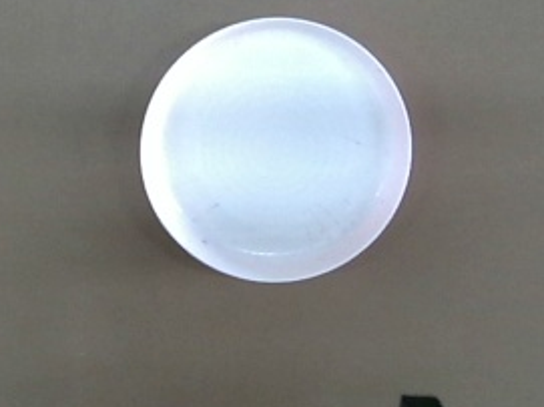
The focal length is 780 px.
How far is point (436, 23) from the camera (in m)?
0.533
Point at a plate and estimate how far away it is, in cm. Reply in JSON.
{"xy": [276, 137], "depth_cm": 54.4}
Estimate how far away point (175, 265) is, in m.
0.564
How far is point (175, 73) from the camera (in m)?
0.522
